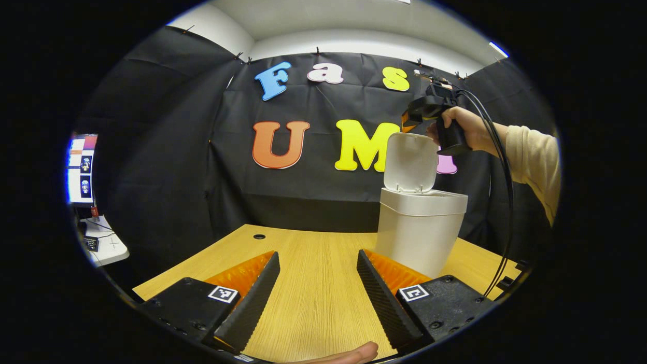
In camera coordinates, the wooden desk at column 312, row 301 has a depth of 28cm.
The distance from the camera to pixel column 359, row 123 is 81cm.
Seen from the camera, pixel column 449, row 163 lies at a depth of 75cm.
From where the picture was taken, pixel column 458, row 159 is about 75cm away.
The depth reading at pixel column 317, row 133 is 81cm.
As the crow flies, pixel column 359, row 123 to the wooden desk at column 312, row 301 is 87cm.
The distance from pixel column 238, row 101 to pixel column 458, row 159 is 135cm.
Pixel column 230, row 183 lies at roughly 76cm from the camera.
